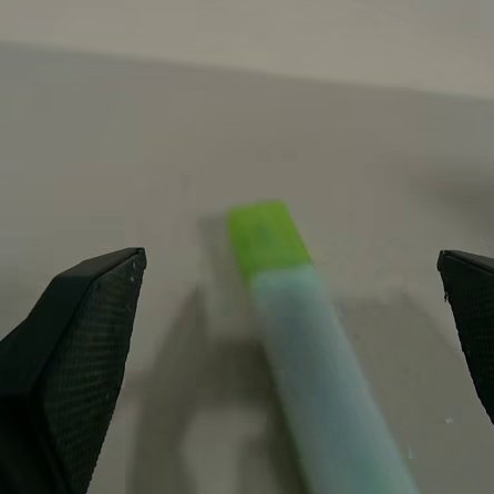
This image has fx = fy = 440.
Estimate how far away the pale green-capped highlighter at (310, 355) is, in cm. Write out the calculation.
True size ≈ 2.2 cm
Edges: (273, 370), (348, 342)
Size in the image = sqrt((348 - 273)^2 + (370 - 342)^2) = 80 px
Distance from the camera = focal length * true size / size in the image = 440 * 2.2 / 80 = 12.1 cm
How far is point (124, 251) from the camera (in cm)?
9.3
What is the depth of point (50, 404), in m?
0.059
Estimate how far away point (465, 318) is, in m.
0.092
